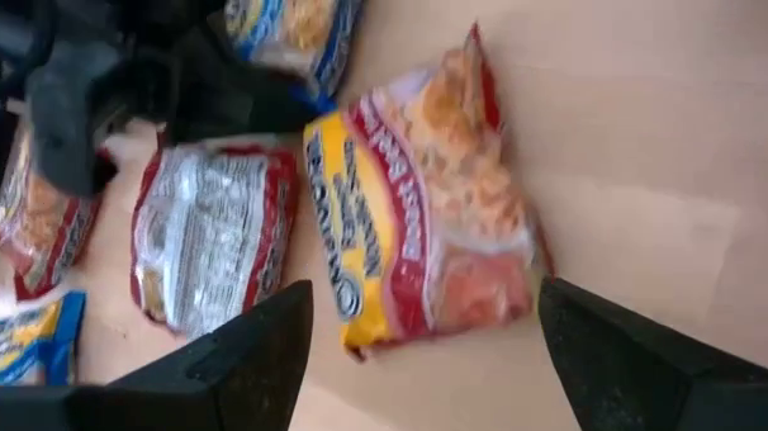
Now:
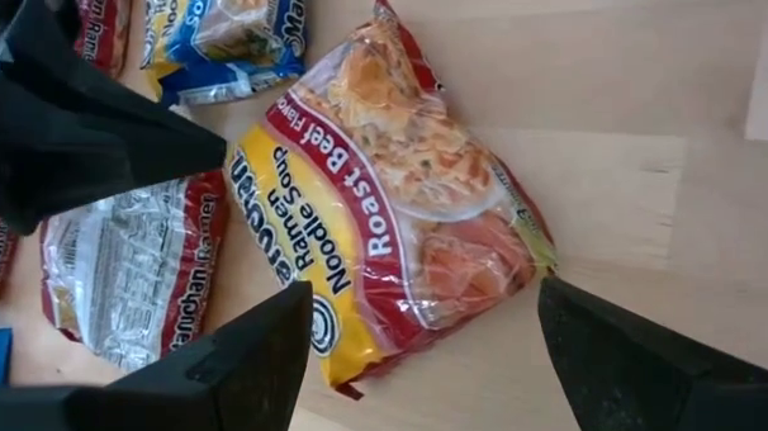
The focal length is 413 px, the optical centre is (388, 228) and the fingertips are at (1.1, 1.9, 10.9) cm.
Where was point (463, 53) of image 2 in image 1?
[531, 100]
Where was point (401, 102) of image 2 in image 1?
[464, 135]
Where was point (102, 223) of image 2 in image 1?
[187, 210]
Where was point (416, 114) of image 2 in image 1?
[473, 150]
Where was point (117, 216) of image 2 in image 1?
[201, 202]
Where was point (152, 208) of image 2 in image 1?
[234, 193]
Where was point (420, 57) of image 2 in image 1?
[492, 96]
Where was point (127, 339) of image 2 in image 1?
[209, 312]
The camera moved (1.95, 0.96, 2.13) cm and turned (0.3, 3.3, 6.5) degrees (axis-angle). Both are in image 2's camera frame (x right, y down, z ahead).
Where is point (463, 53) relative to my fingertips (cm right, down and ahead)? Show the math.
Same point in image 1: (531, 100)
Lens distortion: small
Without the rotation = (531, 100) rotated by (-0.3, -3.3, -6.5) degrees = (490, 91)
Parallax in y = 91 − 53 = 38 px
Pixels from centre = 91 − 228 = -137 px
Depth = (focal length × move down − pixels from centre × move ahead) ÷ parallax = (413 × 0.96 − (-137) × 2.13) ÷ 38 = (396.48 − (-291.81)) ÷ 38 = 688.29 ÷ 38 = 18.1 cm
Right of the camera = (x − centre x) × depth ÷ focal length = (463 − 388) × 18.1 ÷ 413 = 3.3 cm
Down from the camera = (y − centre y) × depth ÷ focal length = (53 − 228) × 18.1 ÷ 413 = -7.7 cm
From the fingertips = (right, down, depth) − fingertips = (3.3, -7.7, 18.1) − (1.1, 1.9, 10.9) = (2.2, -9.6, 7.2) cm
Between the fingers? no
